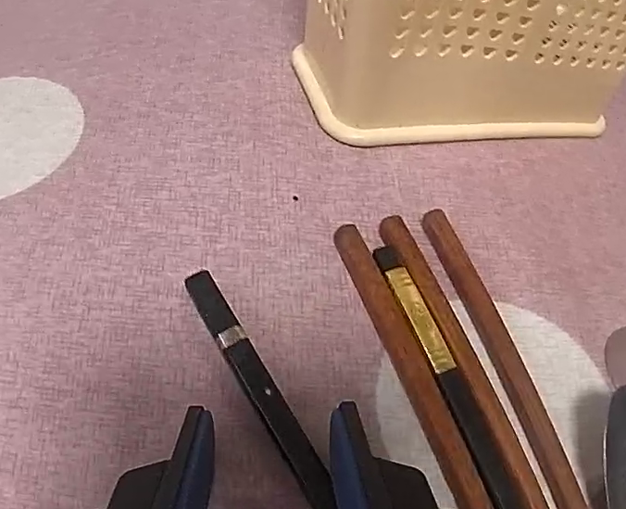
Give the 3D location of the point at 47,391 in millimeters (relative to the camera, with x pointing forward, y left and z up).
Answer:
(126, 65, -33)

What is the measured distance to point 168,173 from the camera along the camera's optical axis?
174mm

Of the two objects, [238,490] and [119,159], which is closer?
[238,490]

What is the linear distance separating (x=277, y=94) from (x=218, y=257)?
3.09 inches

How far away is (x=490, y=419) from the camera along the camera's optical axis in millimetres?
133

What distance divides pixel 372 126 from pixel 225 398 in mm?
106

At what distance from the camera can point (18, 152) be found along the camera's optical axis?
17.2cm

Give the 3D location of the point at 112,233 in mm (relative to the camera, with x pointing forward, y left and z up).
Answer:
(157, 58, 6)

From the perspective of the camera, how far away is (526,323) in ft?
0.520

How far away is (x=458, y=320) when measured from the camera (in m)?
0.149

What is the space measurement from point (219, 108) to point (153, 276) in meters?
0.075

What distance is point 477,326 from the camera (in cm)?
15.4

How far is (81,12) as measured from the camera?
0.230 meters

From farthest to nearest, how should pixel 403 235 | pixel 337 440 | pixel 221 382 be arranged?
pixel 403 235 > pixel 221 382 > pixel 337 440

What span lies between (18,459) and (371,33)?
150mm

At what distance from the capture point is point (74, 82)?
197 mm

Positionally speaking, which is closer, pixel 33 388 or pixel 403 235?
pixel 33 388
